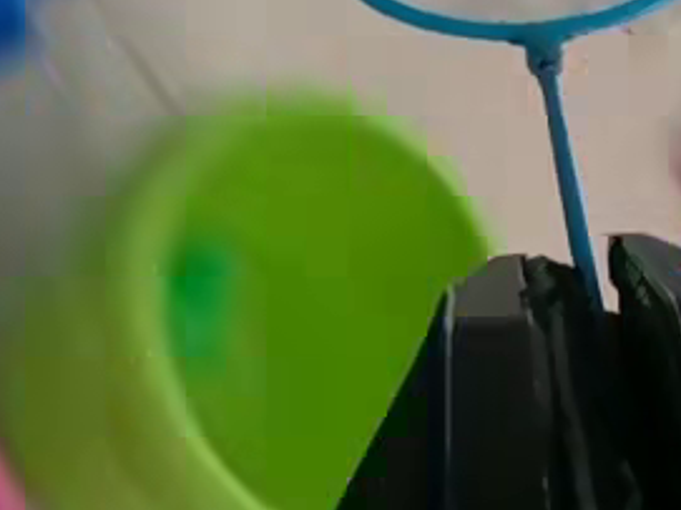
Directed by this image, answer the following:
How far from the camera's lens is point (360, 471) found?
0.067m

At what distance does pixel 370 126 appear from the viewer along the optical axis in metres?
0.251

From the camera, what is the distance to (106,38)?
327mm

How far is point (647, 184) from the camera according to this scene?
0.521 meters

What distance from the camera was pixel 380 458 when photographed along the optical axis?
67 mm

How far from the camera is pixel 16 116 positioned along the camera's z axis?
0.979ft

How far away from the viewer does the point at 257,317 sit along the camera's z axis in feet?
0.966

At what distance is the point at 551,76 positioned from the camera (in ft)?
0.591
